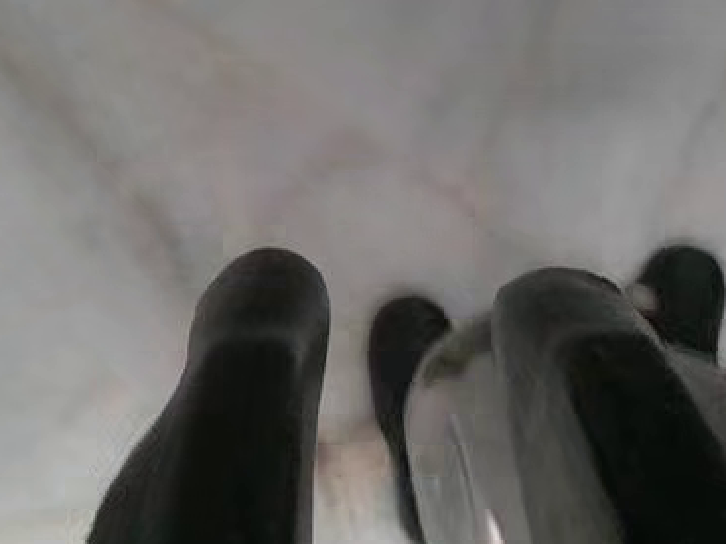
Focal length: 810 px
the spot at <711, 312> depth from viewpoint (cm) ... 59.9
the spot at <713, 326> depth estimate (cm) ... 59.9
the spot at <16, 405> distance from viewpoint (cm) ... 58.8
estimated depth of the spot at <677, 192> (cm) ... 60.8
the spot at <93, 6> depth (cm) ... 57.0
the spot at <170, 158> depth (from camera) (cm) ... 58.2
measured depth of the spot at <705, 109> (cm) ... 60.5
